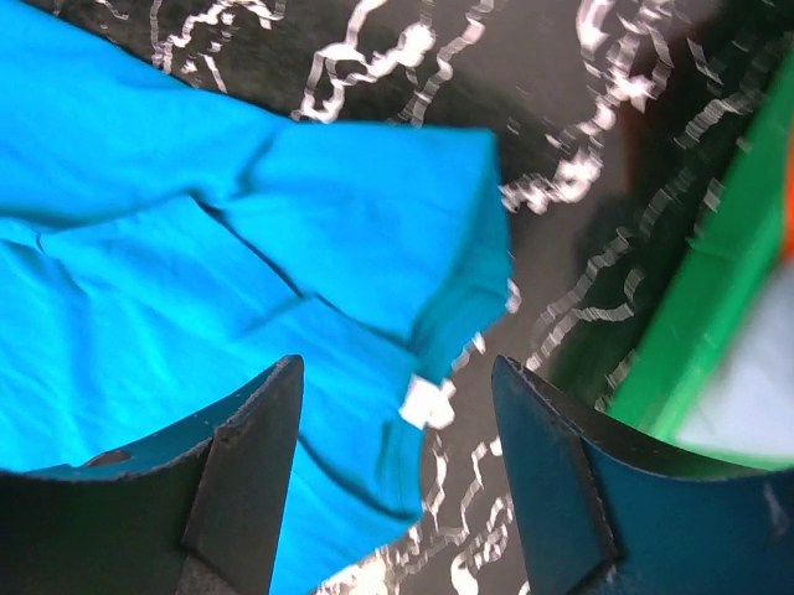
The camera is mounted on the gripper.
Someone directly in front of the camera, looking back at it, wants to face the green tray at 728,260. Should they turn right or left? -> Left.
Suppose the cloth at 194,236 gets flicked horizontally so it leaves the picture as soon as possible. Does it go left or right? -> Left.
